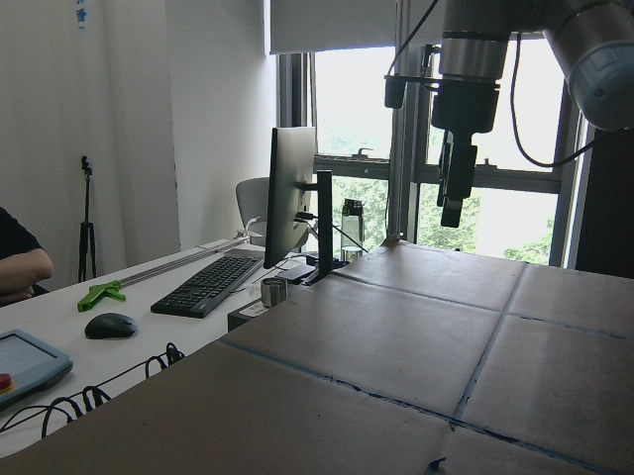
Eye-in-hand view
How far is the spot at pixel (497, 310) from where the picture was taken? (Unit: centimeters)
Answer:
The spot at pixel (497, 310) lies at roughly 96.0cm from the camera.
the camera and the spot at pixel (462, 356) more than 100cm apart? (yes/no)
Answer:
no
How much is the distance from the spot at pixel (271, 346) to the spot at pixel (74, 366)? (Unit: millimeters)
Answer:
The spot at pixel (74, 366) lies at a distance from the spot at pixel (271, 346) of about 407mm.
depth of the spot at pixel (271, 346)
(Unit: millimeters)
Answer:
In camera coordinates, the spot at pixel (271, 346) has a depth of 776mm.
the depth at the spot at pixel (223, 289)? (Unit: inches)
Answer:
Along the camera's viewing axis, the spot at pixel (223, 289) is 49.1in out.
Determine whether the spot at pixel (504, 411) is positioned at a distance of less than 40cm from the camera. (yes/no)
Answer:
no
